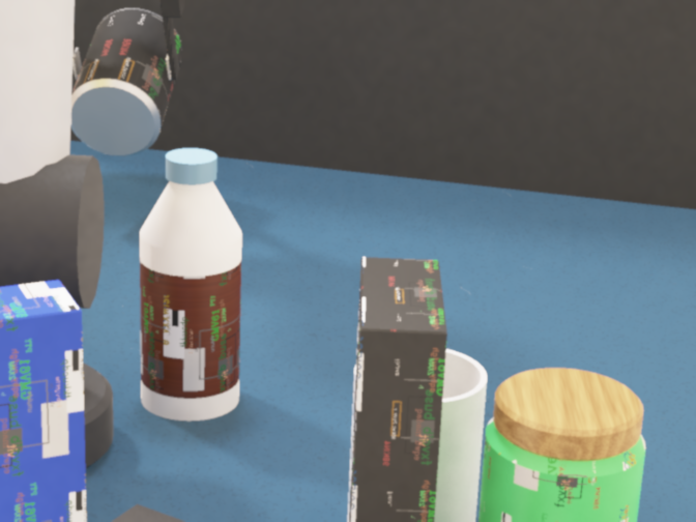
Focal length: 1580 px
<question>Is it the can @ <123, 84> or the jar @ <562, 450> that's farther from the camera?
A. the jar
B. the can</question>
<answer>B</answer>
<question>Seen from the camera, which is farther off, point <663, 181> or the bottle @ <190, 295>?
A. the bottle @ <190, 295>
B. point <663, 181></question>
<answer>B</answer>
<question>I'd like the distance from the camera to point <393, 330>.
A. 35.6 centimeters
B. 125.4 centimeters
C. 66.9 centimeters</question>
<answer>C</answer>
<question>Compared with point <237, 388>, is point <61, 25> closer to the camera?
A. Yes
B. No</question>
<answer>A</answer>
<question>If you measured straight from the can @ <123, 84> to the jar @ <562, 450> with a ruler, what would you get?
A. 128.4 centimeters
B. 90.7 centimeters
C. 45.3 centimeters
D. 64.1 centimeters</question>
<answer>D</answer>
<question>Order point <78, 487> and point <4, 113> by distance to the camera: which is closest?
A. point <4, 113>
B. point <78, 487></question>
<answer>B</answer>
